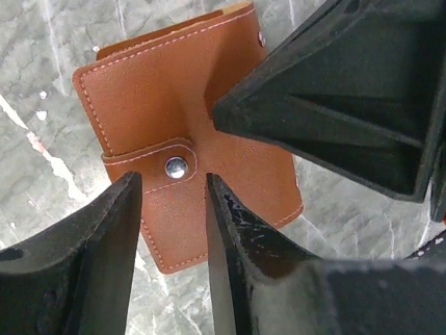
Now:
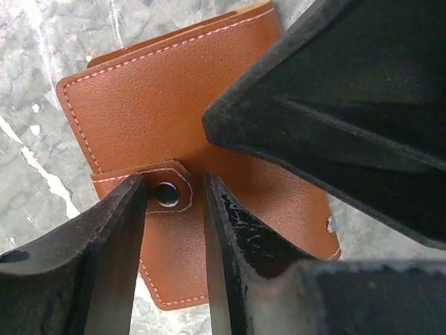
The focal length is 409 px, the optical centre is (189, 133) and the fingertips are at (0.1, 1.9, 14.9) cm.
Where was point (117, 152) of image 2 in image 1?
[129, 134]
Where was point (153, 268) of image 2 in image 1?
[156, 235]
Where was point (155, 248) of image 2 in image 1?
[159, 217]
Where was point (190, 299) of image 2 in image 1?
[185, 261]
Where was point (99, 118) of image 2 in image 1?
[112, 103]
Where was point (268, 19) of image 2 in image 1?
[251, 16]
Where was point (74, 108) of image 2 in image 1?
[89, 95]
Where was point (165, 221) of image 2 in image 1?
[170, 192]
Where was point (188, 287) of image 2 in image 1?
[185, 251]
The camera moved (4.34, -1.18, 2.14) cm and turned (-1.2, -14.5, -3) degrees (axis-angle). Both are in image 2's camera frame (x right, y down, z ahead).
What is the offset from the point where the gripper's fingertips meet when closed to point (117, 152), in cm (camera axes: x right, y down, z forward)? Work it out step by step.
Same point in image 1: (129, 134)
Lens distortion: small
Without the rotation = (129, 134) rotated by (1.2, 14.5, 3) degrees = (233, 125)
Disparity in x = 233 - 117 = 116 px
Pixels from centre = 233 - 189 = 44 px
Depth = (focal length × move right - pixels from centre × move ahead) / disparity = (409 × 4.34 - 44 × 2.14) / 116 = (1775.06 - 94.16) / 116 = 1680.9 / 116 = 14.5 cm
Right of the camera = (x - centre x) × depth / focal length = (117 - 189) × 14.5 / 409 = -2.6 cm
Down from the camera = (y - centre y) × depth / focal length = (152 - 133) × 14.5 / 409 = 0.7 cm
Offset = (right, down, depth) - fingertips = (-2.6, 0.7, 14.5) - (0.1, 1.9, 14.9) = (-2.7, -1.2, -0.4) cm
Would the fingertips close on that exact spot? maybe
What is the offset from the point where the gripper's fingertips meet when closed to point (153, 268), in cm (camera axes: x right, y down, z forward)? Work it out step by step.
Same point in image 1: (156, 235)
Lens distortion: small
Without the rotation = (156, 235) rotated by (1.2, 14.5, 3) degrees = (255, 228)
Disparity in x = 255 - 153 = 102 px
Pixels from centre = 255 - 189 = 66 px
Depth = (focal length × move right - pixels from centre × move ahead) / disparity = (409 × 4.34 - 66 × 2.14) / 102 = (1775.06 - 141.24) / 102 = 1633.82 / 102 = 16.0 cm
Right of the camera = (x - centre x) × depth / focal length = (153 - 189) × 16.0 / 409 = -1.4 cm
Down from the camera = (y - centre y) × depth / focal length = (268 - 133) × 16.0 / 409 = 5.3 cm
Offset = (right, down, depth) - fingertips = (-1.4, 5.3, 16.0) - (0.1, 1.9, 14.9) = (-1.5, 3.4, 1.1) cm
Would the fingertips close on that exact spot? no
